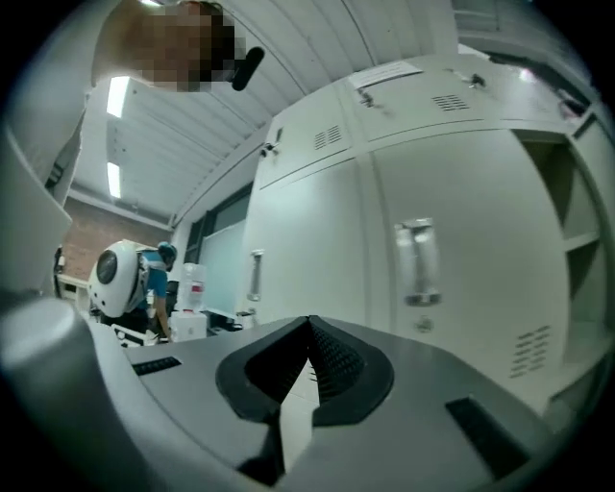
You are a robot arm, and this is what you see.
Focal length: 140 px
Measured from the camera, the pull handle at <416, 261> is 15.1 centimeters away.
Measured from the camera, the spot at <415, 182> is 17.0 centimeters away.
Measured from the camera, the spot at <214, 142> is 149.0 centimeters away.
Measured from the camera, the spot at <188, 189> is 227.4 centimeters away.
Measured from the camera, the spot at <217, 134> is 138.1 centimeters away.
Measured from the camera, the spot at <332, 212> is 23.2 centimeters away.
